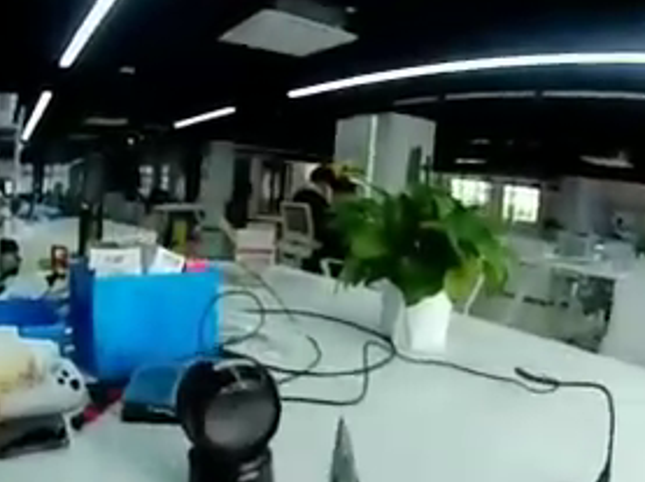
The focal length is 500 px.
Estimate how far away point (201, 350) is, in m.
0.751
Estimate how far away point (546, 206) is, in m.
5.068
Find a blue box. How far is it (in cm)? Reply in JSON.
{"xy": [154, 317], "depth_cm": 68.2}
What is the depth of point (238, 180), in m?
5.429
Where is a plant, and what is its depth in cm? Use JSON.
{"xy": [413, 241], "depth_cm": 85.1}
